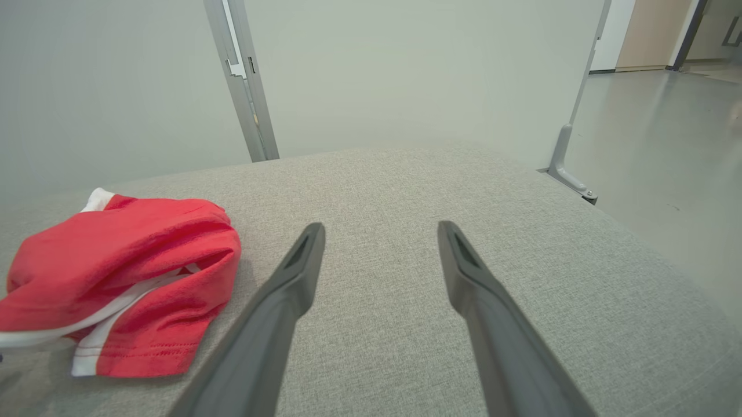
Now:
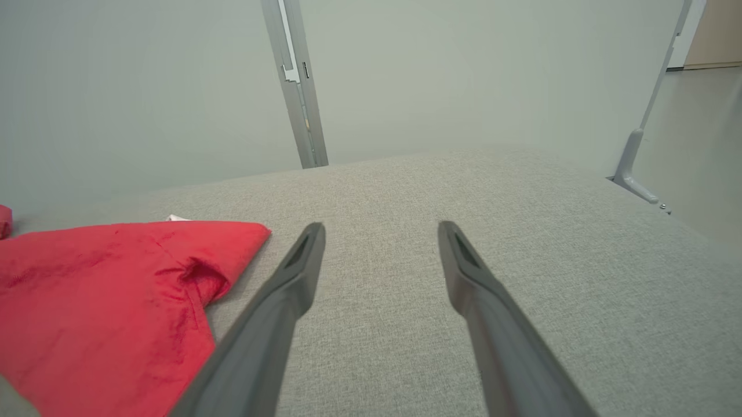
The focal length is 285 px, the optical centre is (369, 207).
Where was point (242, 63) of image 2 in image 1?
[183, 56]
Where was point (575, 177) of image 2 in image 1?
[499, 164]
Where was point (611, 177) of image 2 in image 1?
[546, 169]
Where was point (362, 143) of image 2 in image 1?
[313, 139]
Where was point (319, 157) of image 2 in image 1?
[269, 152]
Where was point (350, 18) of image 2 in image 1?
[295, 14]
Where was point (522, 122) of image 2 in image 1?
[464, 118]
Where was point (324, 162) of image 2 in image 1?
[275, 156]
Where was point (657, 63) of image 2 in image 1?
[581, 64]
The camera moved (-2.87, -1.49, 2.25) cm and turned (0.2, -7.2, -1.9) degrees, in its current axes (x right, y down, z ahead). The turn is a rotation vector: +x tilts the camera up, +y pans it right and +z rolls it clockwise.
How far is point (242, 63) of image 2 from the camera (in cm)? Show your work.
Same point in image 1: (183, 56)
Lens distortion: small
Without the rotation = (183, 56) rotated by (-0.2, 7.2, 1.9) degrees = (235, 62)
Disparity in x = 235 − 242 = -7 px, too small to triangulate
Estimated depth ≈ 64.4 cm
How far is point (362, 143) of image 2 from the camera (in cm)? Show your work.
Same point in image 1: (313, 139)
Lens distortion: small
Without the rotation = (313, 139) rotated by (-0.2, 7.2, 1.9) degrees = (352, 140)
Disparity in x = 352 − 362 = -10 px
Pixels from centre = 352 − 369 = -17 px
Depth = (focal length × move right − pixels from centre × move ahead) / disparity = (285 × (-2.87) − (-17) × 2.25) / (-10) = (-817.95 − (-38.25)) / (-10) = -779.7 / (-10) = 78.0 cm
